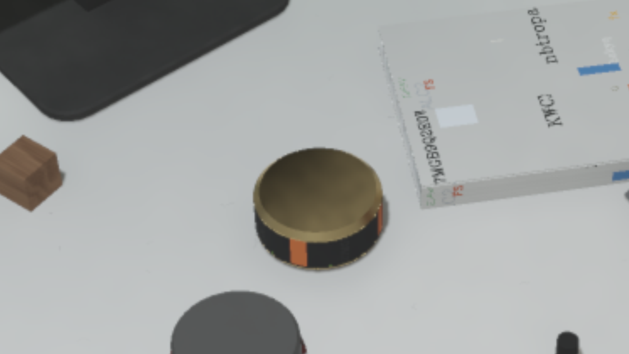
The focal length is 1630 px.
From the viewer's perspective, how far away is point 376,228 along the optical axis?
106.5 cm

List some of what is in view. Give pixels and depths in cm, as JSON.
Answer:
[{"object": "can", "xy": [317, 208], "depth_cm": 105.4}, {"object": "cube", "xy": [26, 172], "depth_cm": 109.1}]

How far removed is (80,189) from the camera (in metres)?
1.12

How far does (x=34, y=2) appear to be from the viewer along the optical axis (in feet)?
4.10

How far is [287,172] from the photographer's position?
107.7 centimetres

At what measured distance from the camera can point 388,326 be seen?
102.9 centimetres

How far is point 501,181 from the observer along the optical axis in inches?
42.89
